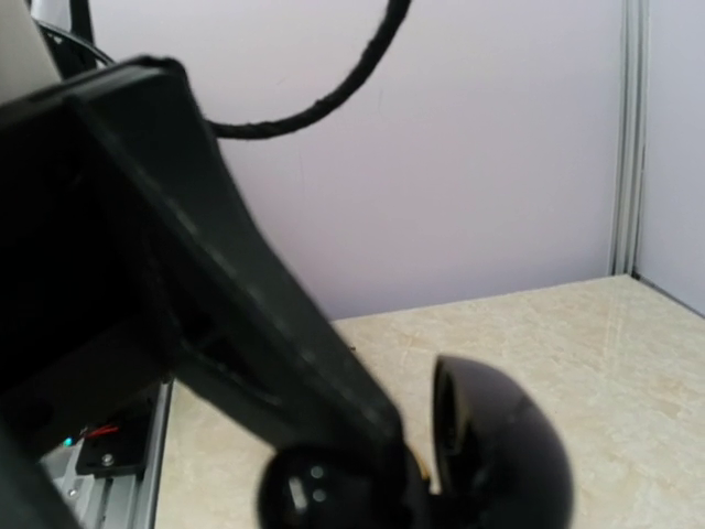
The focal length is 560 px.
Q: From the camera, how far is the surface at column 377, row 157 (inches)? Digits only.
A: 30.5
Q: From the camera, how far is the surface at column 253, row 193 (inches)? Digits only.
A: 29.7
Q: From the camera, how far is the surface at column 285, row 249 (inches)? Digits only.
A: 31.1
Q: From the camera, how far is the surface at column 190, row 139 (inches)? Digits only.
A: 3.4
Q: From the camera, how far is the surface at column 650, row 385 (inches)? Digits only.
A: 22.5
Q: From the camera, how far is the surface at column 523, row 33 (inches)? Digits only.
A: 29.8
